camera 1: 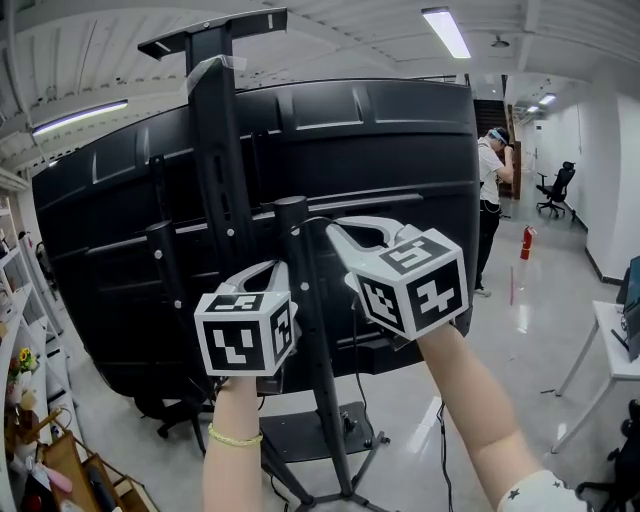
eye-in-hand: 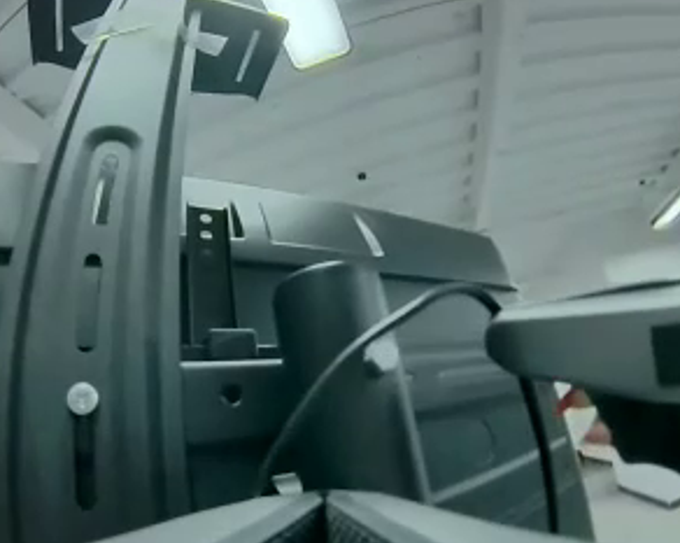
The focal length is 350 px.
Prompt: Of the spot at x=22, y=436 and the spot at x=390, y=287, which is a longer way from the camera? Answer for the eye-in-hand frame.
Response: the spot at x=390, y=287

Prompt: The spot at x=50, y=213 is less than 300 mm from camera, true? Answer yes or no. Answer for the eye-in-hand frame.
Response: yes

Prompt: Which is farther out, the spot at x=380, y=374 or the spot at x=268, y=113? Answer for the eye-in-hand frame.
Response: the spot at x=268, y=113

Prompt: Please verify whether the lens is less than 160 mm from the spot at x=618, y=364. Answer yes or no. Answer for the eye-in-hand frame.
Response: yes

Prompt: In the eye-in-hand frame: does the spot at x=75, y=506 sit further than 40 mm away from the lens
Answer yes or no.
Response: yes

